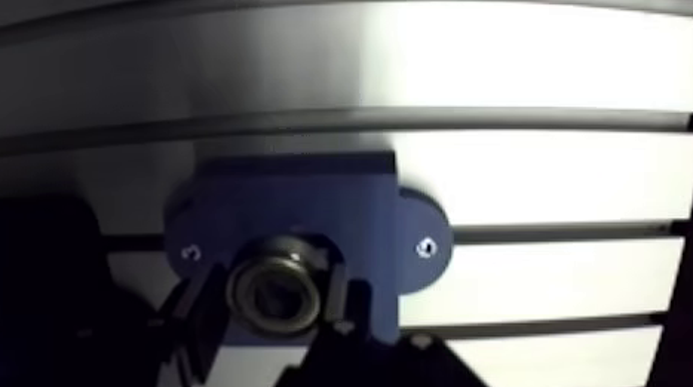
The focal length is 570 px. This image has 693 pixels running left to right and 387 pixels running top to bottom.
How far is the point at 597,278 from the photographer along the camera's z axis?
0.237 meters

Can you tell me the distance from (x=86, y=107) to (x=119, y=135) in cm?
1.9

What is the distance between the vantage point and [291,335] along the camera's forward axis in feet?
0.588

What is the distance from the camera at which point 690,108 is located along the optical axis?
0.670ft

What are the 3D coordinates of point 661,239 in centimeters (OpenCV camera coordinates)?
(14.2, 1.9, 22.9)

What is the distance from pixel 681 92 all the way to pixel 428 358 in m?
0.165

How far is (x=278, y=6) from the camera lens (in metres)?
0.202

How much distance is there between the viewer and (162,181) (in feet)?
0.752

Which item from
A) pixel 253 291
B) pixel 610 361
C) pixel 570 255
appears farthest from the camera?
pixel 610 361

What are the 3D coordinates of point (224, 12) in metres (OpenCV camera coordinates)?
(-0.046, -0.068, 0.202)

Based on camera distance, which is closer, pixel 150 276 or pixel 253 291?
pixel 253 291

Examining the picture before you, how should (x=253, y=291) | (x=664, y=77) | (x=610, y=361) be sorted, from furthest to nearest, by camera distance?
(x=610, y=361) > (x=664, y=77) > (x=253, y=291)

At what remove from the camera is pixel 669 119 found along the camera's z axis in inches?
8.44

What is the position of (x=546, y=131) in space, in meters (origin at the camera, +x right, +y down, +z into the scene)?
(0.078, -0.025, 0.214)

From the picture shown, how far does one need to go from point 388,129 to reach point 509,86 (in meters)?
0.050

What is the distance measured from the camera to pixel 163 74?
0.211 metres

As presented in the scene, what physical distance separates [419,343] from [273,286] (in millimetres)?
68

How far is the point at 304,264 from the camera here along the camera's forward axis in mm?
177

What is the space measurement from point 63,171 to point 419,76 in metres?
0.157

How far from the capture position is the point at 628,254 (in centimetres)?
23.2

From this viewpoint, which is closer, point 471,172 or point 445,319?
point 471,172

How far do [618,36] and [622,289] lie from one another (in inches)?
4.60

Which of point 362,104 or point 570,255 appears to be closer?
point 362,104
